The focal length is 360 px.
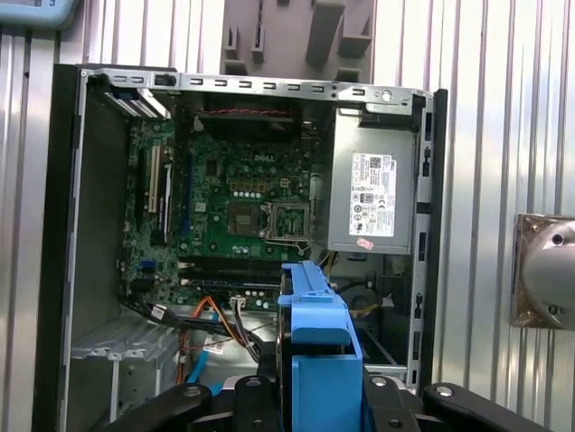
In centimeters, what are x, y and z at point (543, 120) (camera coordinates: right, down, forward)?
(36.9, -13.8, 51.4)

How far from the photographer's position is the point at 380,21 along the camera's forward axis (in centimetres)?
51.1

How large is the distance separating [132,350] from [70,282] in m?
0.085

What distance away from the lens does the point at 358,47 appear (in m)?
0.481

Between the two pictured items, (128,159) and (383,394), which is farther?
(128,159)

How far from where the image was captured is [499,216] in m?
0.508

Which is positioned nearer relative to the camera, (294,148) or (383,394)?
(383,394)

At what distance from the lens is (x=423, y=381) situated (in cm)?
32.8

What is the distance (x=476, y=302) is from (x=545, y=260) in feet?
0.335

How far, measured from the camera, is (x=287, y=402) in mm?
113

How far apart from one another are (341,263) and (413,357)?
0.585 feet

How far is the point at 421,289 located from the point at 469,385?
10.94 inches

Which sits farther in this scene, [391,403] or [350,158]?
[350,158]

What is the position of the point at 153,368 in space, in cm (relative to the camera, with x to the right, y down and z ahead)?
(-13.1, 14.8, 34.4)

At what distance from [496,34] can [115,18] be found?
544 millimetres

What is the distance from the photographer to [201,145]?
47.9 cm

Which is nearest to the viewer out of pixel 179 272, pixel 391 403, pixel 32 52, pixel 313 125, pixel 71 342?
pixel 391 403

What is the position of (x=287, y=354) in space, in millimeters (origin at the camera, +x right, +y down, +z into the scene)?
(0, 44, 114)

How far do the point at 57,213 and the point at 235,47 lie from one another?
0.302 meters

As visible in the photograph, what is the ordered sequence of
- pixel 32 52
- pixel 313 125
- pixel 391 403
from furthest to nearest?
pixel 32 52
pixel 313 125
pixel 391 403

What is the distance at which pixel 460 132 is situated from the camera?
0.509 metres

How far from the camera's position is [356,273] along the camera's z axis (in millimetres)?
491

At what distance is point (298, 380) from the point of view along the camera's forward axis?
0.107 meters
